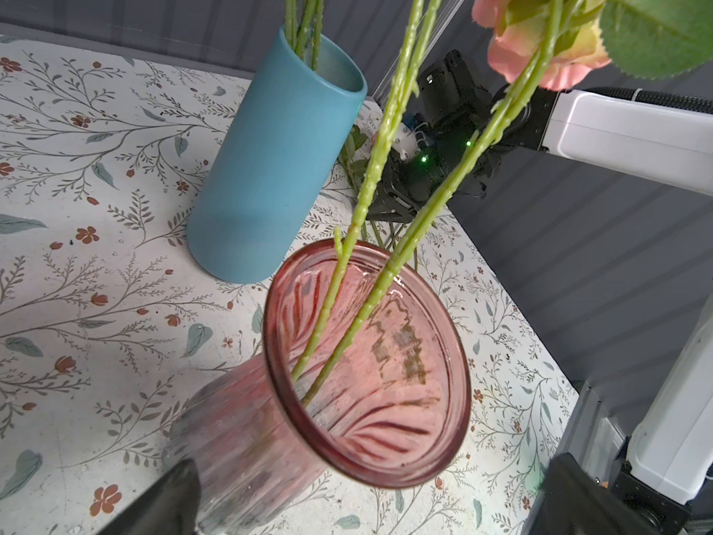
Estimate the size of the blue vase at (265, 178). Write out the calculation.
True size: about 22.1 cm
Edge pixels: (217, 277), (332, 42)
Apparent size = sqrt((332 - 217)^2 + (277 - 42)^2) = 262 px
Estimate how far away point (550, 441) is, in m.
0.533
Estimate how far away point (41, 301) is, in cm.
26.5
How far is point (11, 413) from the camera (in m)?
0.226
